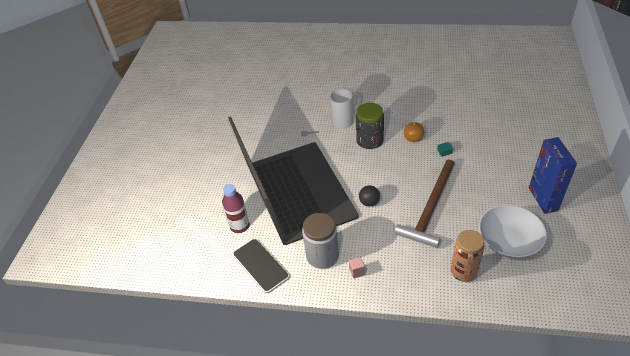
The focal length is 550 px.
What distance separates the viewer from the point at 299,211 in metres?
1.471

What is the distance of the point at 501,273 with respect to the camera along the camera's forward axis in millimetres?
1313

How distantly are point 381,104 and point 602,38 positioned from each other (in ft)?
2.262

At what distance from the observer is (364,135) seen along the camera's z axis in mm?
1582

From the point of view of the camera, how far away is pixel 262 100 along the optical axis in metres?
1.814

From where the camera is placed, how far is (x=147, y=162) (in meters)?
1.661

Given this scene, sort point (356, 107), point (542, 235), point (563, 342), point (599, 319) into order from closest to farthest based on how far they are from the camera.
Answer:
1. point (599, 319)
2. point (542, 235)
3. point (356, 107)
4. point (563, 342)

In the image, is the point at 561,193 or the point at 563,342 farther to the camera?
the point at 563,342

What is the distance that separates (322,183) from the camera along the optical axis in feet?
5.028

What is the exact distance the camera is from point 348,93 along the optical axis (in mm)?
1660

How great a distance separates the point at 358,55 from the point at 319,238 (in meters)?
0.891

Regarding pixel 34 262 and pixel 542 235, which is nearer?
pixel 542 235

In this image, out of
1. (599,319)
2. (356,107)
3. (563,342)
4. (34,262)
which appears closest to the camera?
(599,319)

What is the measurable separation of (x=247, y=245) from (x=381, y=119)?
1.678 feet

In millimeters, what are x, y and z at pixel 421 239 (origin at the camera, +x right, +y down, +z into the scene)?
(264, 152, 1371)

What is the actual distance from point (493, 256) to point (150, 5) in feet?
6.303

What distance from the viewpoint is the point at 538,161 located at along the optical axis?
139.8 centimetres

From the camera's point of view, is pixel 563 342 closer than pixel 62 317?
Yes

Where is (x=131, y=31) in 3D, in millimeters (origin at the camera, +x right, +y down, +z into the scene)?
(-839, -669, 2526)

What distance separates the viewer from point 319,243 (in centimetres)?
127.7

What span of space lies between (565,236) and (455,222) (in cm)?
26.5

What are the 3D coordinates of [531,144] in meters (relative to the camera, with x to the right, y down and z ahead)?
(0.621, -0.097, 1.589)

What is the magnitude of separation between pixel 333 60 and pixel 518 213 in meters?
0.859
